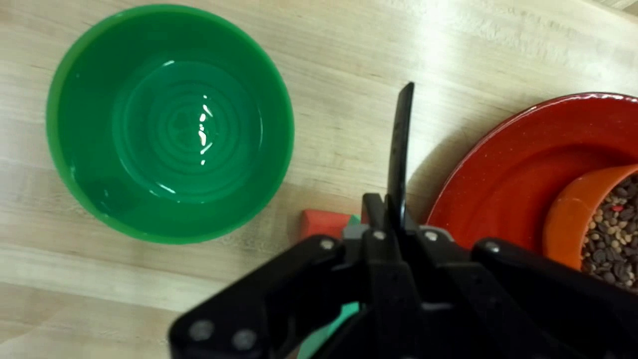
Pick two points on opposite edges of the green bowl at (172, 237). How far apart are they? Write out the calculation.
True span ≈ 12.1 cm
Opposite edges: (46, 124), (293, 124)
Span in the image = 293 - 46 = 247 px
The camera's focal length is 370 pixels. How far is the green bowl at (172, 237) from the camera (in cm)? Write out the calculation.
Depth = focal length * true span / span in the image = 370 * 12.1 / 247 = 18.1 cm
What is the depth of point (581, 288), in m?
0.099
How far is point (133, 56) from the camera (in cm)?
19.9
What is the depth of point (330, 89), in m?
0.250
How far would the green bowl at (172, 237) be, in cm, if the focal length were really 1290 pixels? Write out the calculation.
Depth = focal length * true span / span in the image = 1290 * 12.1 / 247 = 63.2 cm
